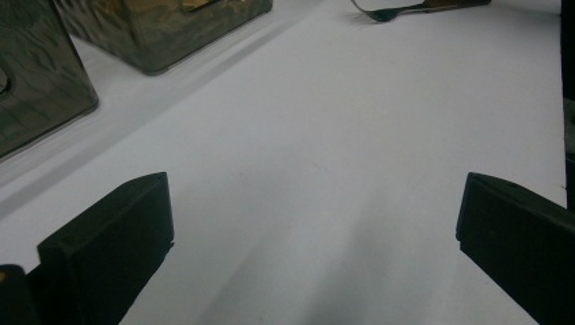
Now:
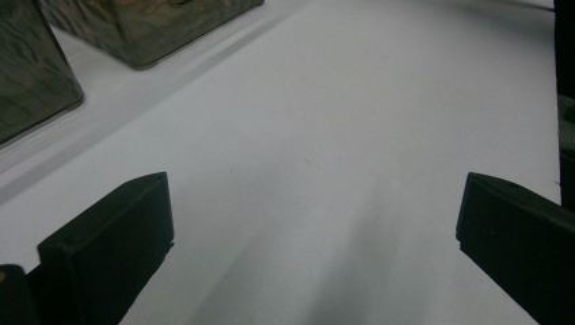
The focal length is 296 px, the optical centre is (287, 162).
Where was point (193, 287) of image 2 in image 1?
[203, 286]
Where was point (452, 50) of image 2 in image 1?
[457, 55]
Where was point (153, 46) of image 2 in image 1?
[165, 52]
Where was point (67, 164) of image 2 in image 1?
[82, 166]
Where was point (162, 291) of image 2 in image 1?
[174, 290]
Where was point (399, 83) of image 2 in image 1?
[404, 87]
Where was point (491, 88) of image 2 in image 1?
[497, 93]
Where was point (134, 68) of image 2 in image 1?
[147, 73]
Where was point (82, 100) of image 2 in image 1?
[97, 105]
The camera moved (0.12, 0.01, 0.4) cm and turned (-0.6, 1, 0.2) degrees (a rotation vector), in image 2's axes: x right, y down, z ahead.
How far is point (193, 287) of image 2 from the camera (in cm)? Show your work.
Match in image 1: (203, 286)
Lens distortion: small
Corrected for the turn = (203, 286) rotated by (0.6, -1, -0.2) degrees = (198, 283)
Disparity in x = 198 - 193 = 5 px, too small to triangulate
Depth by eye ≈ 11.8 cm
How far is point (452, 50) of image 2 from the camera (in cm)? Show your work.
Match in image 1: (457, 55)
Lens distortion: small
Corrected for the turn = (457, 55) rotated by (0.6, -1, -0.2) degrees = (450, 52)
Disparity in x = 450 - 452 = -2 px, too small to triangulate
Depth by eye ≈ 26.2 cm
